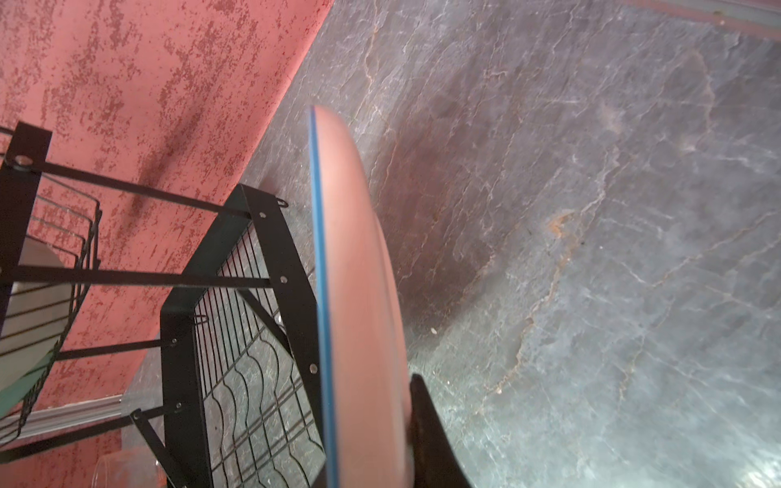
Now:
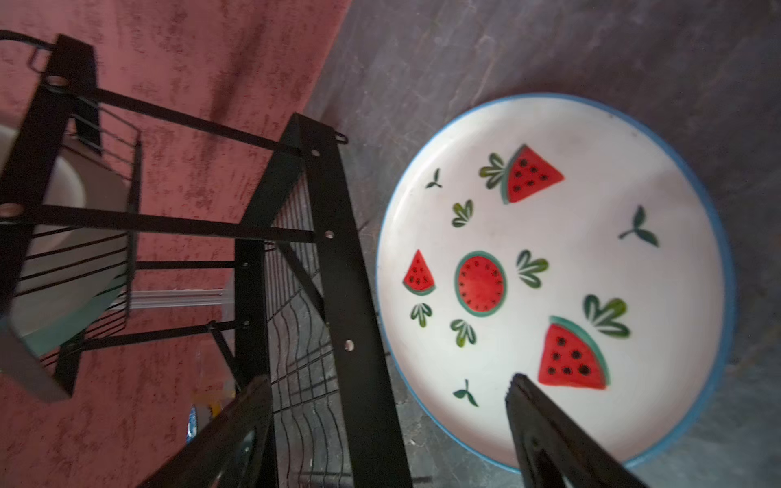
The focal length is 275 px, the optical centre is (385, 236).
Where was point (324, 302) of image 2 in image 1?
[287, 337]
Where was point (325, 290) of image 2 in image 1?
[286, 327]
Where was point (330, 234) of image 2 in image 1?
[284, 280]
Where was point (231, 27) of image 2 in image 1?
[168, 115]
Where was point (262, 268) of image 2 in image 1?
[193, 344]
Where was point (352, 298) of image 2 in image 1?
[310, 330]
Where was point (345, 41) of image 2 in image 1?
[279, 128]
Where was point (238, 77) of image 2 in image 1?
[171, 157]
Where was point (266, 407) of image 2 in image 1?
on the gripper
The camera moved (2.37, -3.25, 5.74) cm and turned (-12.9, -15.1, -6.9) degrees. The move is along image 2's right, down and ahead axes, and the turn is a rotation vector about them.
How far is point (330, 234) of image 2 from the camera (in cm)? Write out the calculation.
In image 1: (284, 280)
Lens distortion: small
Without the rotation = (284, 280) rotated by (12.9, 15.1, 6.9) degrees = (361, 209)
Parallax in x = 361 - 330 = 31 px
Pixels from centre = 361 - 385 = -24 px
Depth = (focal length × move right - pixels from centre × move ahead) / parallax = (275 × 2.37 - (-24) × 5.74) / 31 = (651.75 - (-137.76)) / 31 = 789.51 / 31 = 25.5 cm
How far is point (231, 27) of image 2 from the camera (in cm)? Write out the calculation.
In image 1: (168, 115)
Lens distortion: small, but non-square pixels can throw off triangulation
Depth by eye ≈ 38.1 cm
